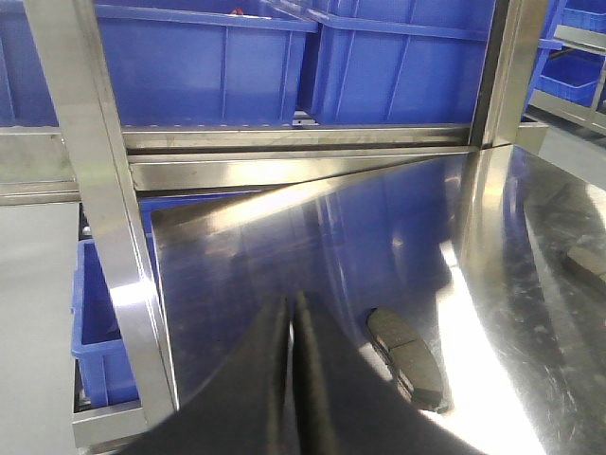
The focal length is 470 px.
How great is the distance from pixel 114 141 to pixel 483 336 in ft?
1.491

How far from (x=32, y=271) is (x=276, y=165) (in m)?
1.301

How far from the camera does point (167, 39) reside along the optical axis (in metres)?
0.658

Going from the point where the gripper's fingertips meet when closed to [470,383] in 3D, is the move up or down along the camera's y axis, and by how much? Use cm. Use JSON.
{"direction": "down", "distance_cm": 11.4}

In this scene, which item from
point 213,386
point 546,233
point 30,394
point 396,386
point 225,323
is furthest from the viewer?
point 30,394

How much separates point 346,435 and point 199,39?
2.239ft

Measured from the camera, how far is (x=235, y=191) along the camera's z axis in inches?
26.71

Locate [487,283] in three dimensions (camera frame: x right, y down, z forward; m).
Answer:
(0.203, 0.081, 0.492)

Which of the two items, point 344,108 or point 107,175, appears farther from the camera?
point 344,108

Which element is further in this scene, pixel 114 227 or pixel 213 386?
pixel 114 227

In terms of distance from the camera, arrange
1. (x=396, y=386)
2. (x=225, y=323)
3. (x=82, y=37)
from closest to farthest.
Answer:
(x=396, y=386)
(x=225, y=323)
(x=82, y=37)

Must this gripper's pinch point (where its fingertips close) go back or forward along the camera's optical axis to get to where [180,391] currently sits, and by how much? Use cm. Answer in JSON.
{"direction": "forward", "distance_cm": 26.1}

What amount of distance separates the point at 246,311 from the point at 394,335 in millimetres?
143

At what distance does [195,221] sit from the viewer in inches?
23.91

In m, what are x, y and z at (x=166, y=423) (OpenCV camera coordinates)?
(-0.017, 0.030, 0.065)

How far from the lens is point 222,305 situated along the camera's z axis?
469 mm

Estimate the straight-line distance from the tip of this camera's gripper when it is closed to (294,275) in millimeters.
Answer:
391

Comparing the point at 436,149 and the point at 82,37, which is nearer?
the point at 82,37

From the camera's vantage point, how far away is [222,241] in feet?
1.865

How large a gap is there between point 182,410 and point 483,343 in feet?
1.340

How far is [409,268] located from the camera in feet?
1.695

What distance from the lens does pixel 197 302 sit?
1.555ft

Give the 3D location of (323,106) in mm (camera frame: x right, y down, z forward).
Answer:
(51, -163, 764)

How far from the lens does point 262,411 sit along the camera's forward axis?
0.068 meters

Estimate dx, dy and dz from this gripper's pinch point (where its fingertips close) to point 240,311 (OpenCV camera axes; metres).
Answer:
(-0.051, 0.073, 0.341)

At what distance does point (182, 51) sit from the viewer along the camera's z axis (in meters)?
0.676
